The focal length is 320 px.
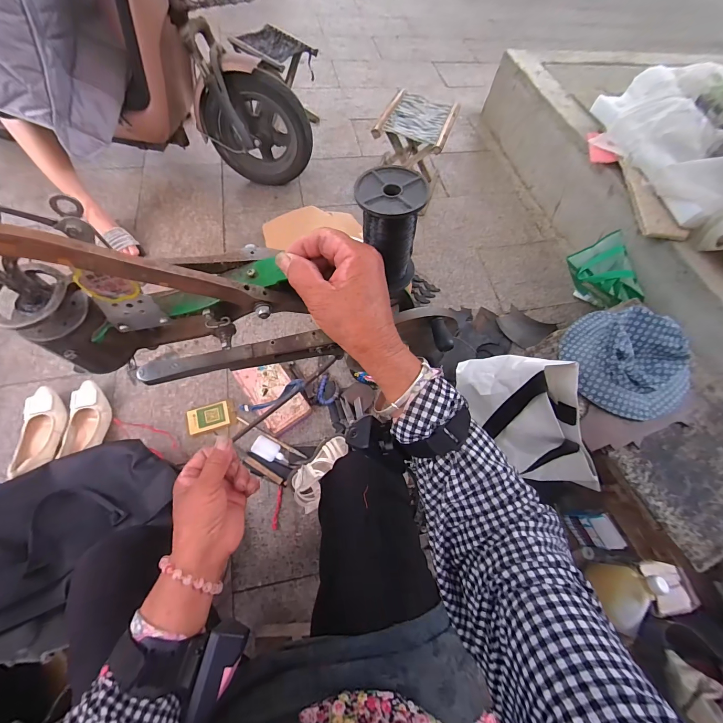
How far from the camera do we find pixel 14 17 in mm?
644

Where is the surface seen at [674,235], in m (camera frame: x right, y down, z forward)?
(0.747, -0.299, 0.770)

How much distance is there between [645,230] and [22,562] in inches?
57.58

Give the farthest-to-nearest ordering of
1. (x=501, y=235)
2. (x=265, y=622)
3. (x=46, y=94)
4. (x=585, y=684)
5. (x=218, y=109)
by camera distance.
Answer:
(x=501, y=235)
(x=218, y=109)
(x=46, y=94)
(x=265, y=622)
(x=585, y=684)

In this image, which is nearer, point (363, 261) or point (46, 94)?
point (363, 261)

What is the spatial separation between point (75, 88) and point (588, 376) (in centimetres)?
137.2

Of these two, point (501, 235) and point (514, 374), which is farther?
point (501, 235)

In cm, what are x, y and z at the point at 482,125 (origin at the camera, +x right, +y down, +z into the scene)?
(50.4, -98.1, 134.1)

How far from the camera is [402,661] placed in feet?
1.108

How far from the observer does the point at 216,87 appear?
90.6 cm

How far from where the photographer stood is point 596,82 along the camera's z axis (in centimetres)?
121.0

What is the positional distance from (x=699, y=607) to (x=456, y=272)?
0.896m

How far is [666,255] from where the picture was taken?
0.781 metres

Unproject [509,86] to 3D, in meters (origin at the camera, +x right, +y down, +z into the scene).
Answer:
(0.571, -1.065, 1.251)

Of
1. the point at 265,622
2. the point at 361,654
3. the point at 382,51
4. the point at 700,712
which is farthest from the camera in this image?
the point at 382,51

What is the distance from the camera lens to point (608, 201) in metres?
0.926

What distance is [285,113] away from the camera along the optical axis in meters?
1.003

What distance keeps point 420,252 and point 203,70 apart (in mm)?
785

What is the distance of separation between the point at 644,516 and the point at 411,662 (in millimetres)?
464

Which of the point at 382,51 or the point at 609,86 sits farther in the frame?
the point at 382,51

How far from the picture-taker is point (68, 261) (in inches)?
8.29

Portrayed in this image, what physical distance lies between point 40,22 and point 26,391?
0.825m

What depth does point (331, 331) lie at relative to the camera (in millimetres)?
249
